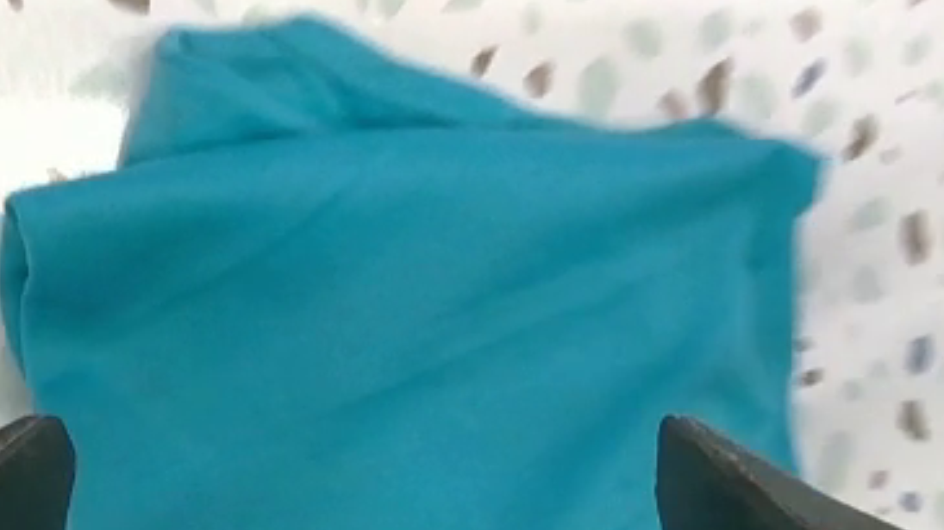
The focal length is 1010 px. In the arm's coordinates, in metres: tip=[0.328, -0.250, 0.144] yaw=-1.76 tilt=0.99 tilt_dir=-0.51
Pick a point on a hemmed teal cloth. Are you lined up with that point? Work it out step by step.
Hemmed teal cloth: pixel (373, 327)
Spot straight below the gripper: (190, 402)
Offset right in the image ≈ 0.045 m
Offset up in the image ≈ 0.018 m
Image right, in the arm's axes = (cos(yaw), sin(yaw)) = (cos(-1.76), sin(-1.76)) = (-0.188, -0.982)
Image up, in the arm's axes = (-sin(yaw), cos(yaw)) = (0.982, -0.188)
Move = offset right · image right + offset up · image up = 0.045 · (-0.188, -0.982) + 0.018 · (0.982, -0.188) = (0.009, -0.048) m
Goal = tip + move = (0.328, -0.250) + (0.009, -0.048) = (0.337, -0.298) m
Length of the move = √(0.009² + (-0.048)²) = 0.049 m
Lined up (within 0.02 m)? 0.049 ≥ 0.02, so no
